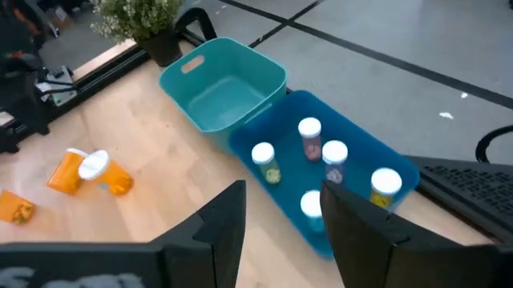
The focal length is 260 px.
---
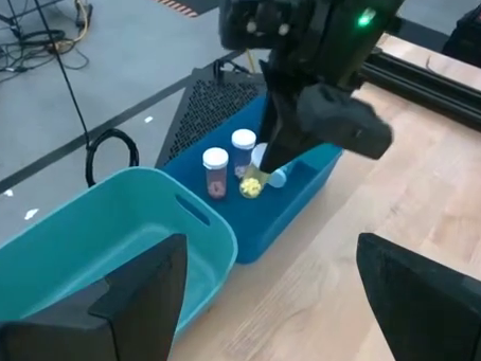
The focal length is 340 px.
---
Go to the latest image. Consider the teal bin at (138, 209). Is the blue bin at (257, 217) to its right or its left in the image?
right
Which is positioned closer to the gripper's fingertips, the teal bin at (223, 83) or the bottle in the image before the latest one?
the bottle
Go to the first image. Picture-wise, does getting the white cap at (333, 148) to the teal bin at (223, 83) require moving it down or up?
up
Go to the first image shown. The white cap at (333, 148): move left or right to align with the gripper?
left
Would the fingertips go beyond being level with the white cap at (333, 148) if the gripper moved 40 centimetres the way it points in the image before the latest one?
yes
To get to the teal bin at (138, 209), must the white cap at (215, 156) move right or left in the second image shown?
left
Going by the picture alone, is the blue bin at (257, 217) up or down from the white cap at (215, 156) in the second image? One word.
down
